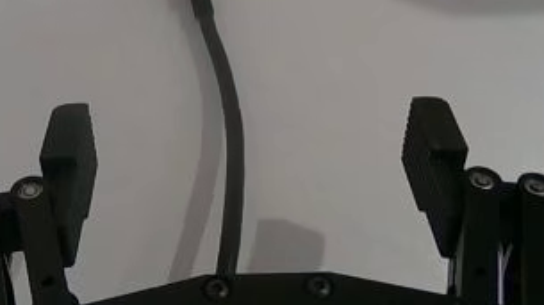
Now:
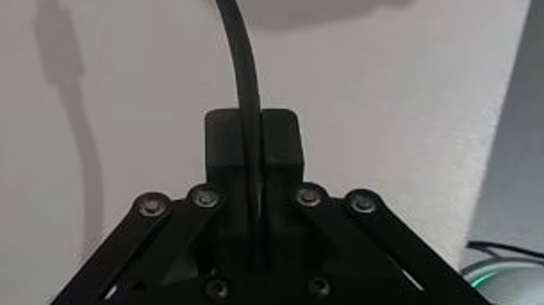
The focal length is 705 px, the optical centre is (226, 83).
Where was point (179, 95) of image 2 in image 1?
[334, 61]
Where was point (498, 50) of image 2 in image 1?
out of view
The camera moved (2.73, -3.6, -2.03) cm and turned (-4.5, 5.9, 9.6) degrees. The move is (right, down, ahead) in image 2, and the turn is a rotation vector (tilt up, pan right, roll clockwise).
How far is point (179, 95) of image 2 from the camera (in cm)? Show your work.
In image 1: (334, 61)
Lens distortion: small
Corrected for the turn = (334, 61) rotated by (4.5, -5.9, -9.6) degrees = (252, -6)
Shift in y = -6 − 95 = -101 px
Pixels from centre = -6 − 83 = -89 px
Depth = (focal length × move down − pixels from centre × move ahead) / shift = (705 × (-3.6) − (-89) × (-2.03)) / (-101) = (-2538 − 180.67) / (-101) = -2718.67 / (-101) = 26.9 cm
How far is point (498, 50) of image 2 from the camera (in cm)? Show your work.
In image 1: out of view, so can't triangulate
Depth ≈ 27.5 cm
